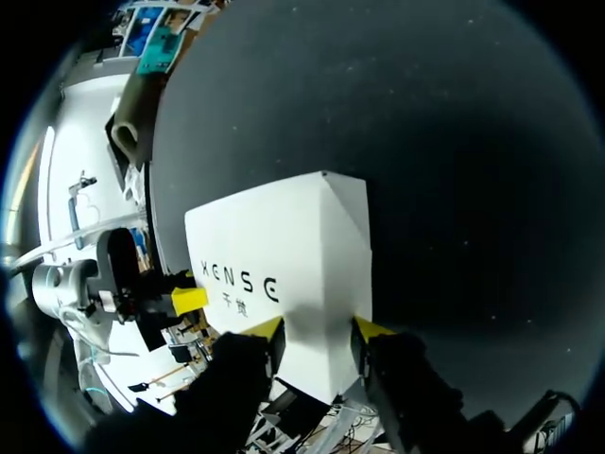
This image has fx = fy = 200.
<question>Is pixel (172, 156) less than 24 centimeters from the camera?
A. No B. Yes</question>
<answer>A</answer>
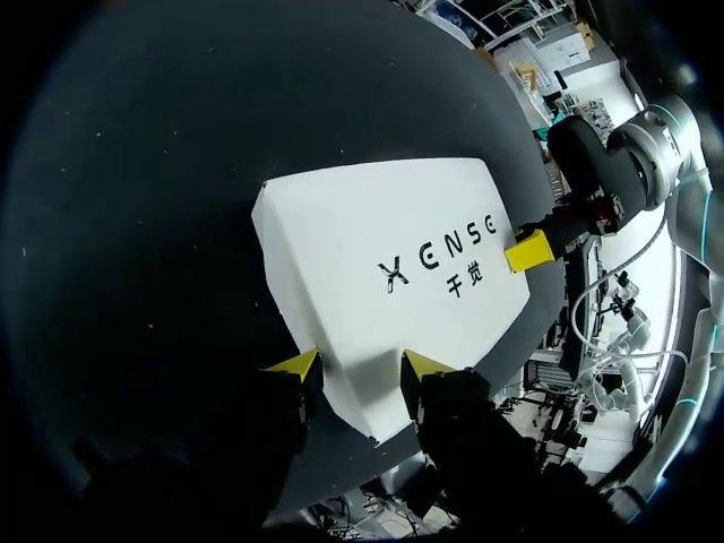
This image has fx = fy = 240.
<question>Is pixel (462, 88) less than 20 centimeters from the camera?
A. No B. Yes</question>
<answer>A</answer>
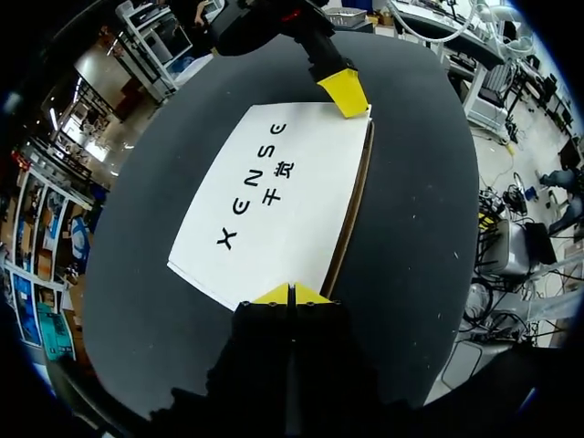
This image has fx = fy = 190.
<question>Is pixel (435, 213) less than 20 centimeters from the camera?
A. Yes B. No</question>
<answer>A</answer>
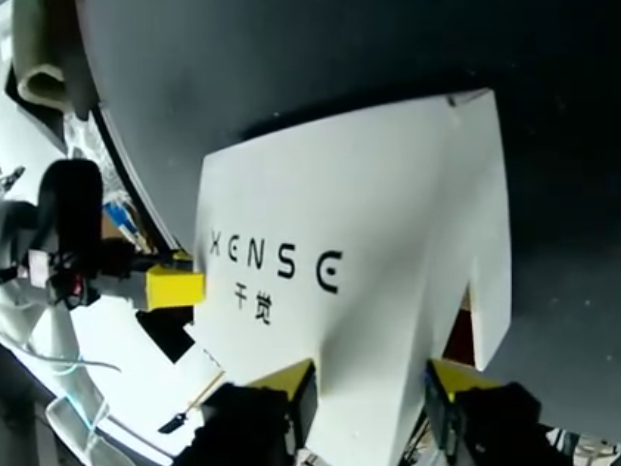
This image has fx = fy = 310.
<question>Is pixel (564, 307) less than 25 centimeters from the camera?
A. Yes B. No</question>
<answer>A</answer>
